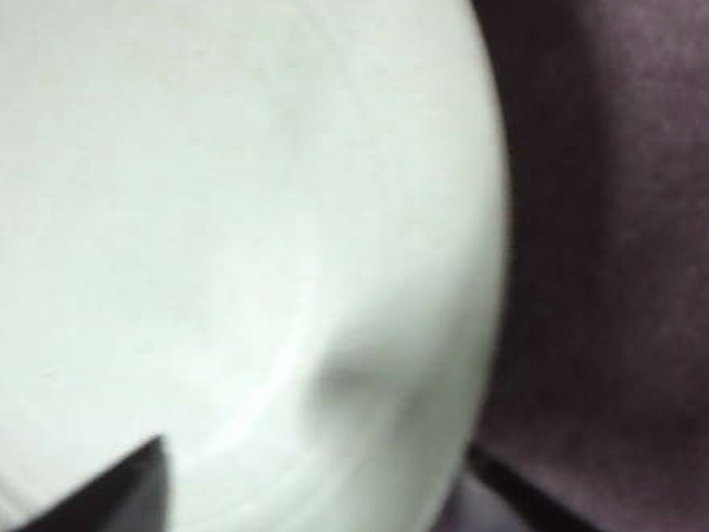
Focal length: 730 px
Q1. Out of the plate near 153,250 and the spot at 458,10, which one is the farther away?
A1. The plate near 153,250 is farther.

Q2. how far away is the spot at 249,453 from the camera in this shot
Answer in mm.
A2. I'd say 157 mm.

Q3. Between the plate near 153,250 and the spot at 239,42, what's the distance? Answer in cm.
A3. Approximately 5.0 cm.

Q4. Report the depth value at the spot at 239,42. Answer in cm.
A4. Roughly 15.5 cm.

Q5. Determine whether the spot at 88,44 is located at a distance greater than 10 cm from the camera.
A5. Yes.

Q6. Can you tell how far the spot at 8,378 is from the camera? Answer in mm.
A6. It's 187 mm away.

